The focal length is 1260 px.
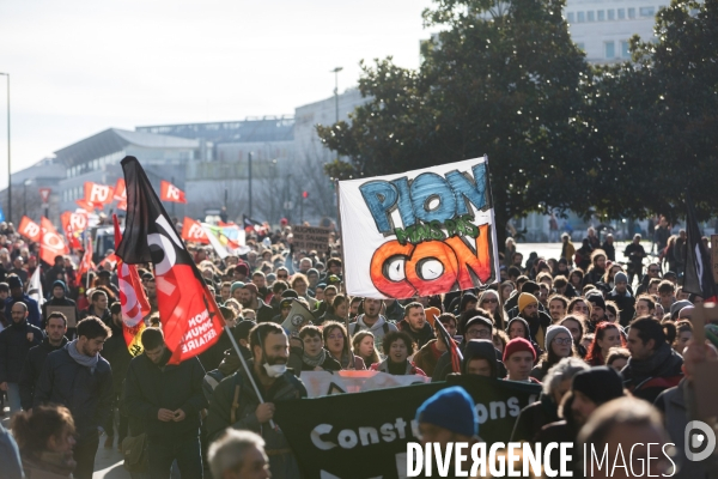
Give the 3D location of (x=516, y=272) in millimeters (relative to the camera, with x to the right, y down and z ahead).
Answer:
(2537, 531, 20297)

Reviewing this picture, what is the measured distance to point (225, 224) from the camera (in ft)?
144

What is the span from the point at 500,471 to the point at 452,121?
2353 cm

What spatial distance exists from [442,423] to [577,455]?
2.04 feet

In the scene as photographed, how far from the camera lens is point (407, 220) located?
11461 mm

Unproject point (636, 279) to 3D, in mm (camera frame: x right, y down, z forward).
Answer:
(7447, 1078, 33844)

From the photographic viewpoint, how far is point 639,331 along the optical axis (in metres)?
7.25

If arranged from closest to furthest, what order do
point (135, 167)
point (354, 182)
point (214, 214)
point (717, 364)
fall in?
point (717, 364)
point (135, 167)
point (354, 182)
point (214, 214)

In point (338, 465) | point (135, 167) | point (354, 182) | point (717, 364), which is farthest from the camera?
point (354, 182)

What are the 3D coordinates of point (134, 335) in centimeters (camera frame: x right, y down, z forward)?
(-221, 95, 1241)

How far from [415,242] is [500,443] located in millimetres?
4890

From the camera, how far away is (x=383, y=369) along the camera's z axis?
10.8 meters

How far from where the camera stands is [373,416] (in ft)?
24.0

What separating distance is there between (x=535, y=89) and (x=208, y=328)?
21.5m

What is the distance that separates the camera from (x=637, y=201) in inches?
1141

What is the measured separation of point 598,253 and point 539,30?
863 cm

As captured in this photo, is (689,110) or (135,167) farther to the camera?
(689,110)

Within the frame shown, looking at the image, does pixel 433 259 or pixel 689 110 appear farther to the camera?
pixel 689 110

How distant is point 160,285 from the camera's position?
841 cm

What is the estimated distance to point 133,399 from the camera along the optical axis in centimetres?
952

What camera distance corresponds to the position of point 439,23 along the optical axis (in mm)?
29703

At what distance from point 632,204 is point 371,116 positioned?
6504 mm

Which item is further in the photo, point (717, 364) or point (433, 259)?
point (433, 259)
